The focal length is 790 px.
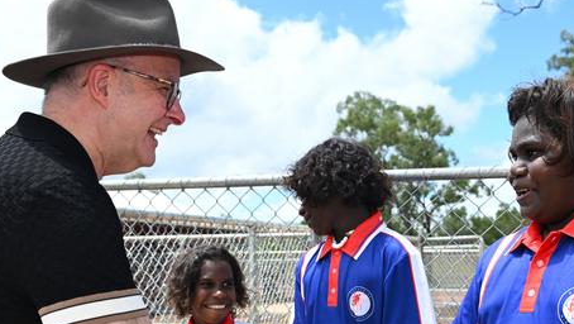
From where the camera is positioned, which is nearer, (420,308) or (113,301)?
(113,301)

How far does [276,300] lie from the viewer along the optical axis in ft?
34.4

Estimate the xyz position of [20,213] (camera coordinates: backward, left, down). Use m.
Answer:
(-1.77, 0.60, 0.11)

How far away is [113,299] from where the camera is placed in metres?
1.73

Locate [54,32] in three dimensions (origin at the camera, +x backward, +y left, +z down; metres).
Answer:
(-2.14, 0.62, -0.35)

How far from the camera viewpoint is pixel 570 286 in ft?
6.93

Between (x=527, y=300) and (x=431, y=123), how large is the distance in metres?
37.6

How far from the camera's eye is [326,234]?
368 cm

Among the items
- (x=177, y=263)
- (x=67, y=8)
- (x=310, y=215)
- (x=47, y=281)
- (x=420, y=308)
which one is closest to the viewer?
(x=47, y=281)

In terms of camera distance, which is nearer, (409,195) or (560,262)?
(560,262)

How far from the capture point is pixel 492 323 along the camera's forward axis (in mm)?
2295

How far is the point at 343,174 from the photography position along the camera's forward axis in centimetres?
374

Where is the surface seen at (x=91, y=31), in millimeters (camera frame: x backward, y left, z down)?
(-2096, 514, -344)

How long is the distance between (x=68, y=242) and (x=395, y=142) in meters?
38.1

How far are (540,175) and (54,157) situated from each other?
1331 millimetres

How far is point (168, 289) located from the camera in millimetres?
4605

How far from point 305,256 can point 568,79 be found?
5.67 feet

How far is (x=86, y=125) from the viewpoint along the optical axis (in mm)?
2078

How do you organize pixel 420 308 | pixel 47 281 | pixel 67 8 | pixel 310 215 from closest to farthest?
pixel 47 281 < pixel 67 8 < pixel 420 308 < pixel 310 215

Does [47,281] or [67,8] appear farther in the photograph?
[67,8]

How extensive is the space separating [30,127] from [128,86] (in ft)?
0.95

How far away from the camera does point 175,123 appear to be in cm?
236

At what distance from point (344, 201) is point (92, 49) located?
1.91 metres
